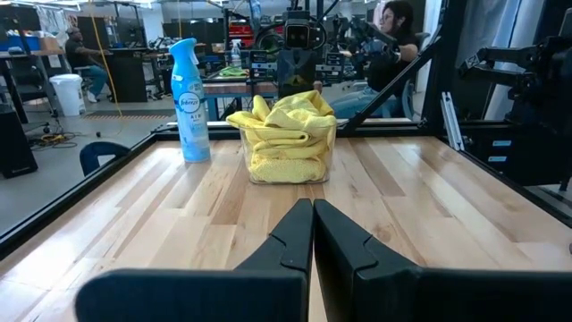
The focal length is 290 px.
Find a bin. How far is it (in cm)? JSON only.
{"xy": [66, 81], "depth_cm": 396.5}
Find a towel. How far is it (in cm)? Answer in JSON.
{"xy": [289, 131], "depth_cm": 47.8}
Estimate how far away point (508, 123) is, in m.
0.761
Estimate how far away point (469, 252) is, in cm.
34.6
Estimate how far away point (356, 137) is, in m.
0.760
